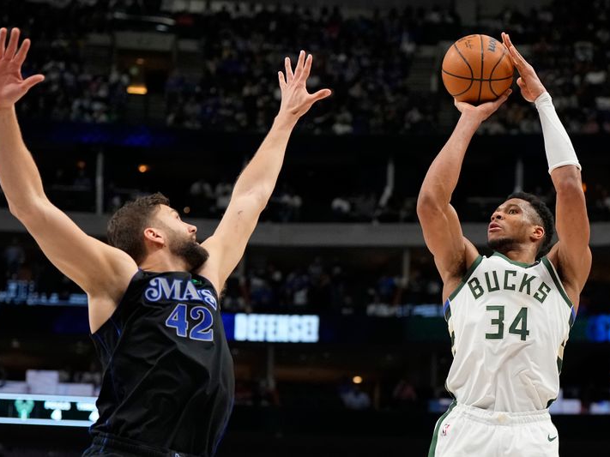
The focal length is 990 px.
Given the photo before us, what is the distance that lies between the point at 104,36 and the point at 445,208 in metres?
33.5

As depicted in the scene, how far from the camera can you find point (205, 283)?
455 cm

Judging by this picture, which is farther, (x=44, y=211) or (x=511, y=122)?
(x=511, y=122)

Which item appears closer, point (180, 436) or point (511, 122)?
point (180, 436)

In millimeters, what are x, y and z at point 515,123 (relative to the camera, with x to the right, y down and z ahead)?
(6715, -3372, 31743)

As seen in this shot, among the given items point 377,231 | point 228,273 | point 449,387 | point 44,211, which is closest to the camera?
point 44,211

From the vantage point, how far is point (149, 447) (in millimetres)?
3992

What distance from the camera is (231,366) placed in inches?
174

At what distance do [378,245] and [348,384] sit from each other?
6.67 meters

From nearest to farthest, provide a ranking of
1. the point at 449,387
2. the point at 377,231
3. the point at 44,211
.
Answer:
the point at 44,211 < the point at 449,387 < the point at 377,231

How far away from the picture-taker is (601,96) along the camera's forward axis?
31.4 meters

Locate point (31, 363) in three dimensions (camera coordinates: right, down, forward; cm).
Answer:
(-962, 474, 3473)

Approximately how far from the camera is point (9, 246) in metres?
33.1

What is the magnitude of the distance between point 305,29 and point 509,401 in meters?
31.9

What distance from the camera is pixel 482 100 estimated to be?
20.5 feet

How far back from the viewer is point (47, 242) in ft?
13.3

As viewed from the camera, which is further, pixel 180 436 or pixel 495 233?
pixel 495 233

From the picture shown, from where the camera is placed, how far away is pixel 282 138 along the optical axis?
548cm

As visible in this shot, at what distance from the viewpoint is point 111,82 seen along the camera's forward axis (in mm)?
32298

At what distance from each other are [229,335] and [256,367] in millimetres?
7196

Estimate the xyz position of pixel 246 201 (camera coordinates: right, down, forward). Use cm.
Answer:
(-31, -14, 518)

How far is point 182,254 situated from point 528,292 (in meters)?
2.18

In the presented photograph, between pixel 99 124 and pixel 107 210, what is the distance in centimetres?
307
